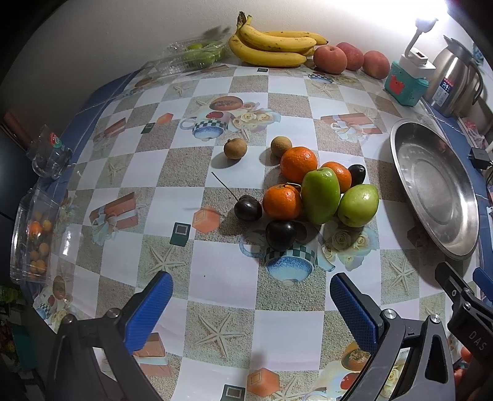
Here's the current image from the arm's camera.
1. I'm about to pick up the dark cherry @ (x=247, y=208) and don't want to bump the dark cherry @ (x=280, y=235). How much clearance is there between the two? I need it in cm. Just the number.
1.2
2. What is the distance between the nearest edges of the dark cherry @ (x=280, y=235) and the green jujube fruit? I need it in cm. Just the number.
1.4
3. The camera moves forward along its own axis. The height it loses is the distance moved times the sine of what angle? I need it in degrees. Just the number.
65
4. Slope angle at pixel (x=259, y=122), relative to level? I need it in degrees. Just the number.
0
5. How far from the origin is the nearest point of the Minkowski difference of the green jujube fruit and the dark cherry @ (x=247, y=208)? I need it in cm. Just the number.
3.8
